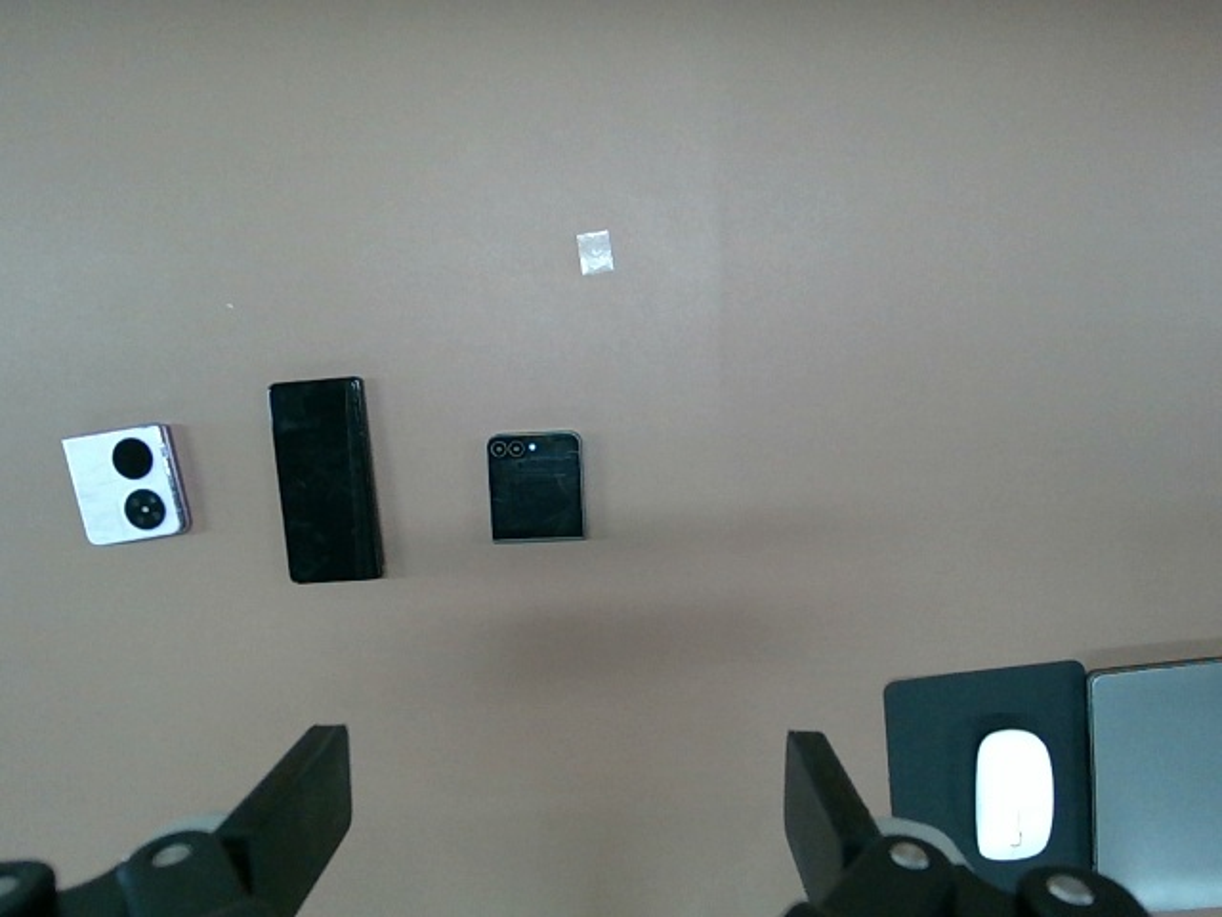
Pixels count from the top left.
To pan the camera from the small black flip phone at (537, 486) toward the white mouse, which way should it turn, right or left?
(A) right
(B) left
A
If this photo were flipped horizontally, which side of the white mouse would the small black flip phone at (537, 486) appear on, left or right?
(A) right
(B) left
A
With the camera turned upside down around its lens axis, which side of the lilac-white flip phone at (126, 486) would the closed grey laptop be on, left or right?
(A) right
(B) left
B
To tow the closed grey laptop over to the long black slab phone at (325, 480), which way should the robot drag it, right or left?
(A) left
(B) right
A
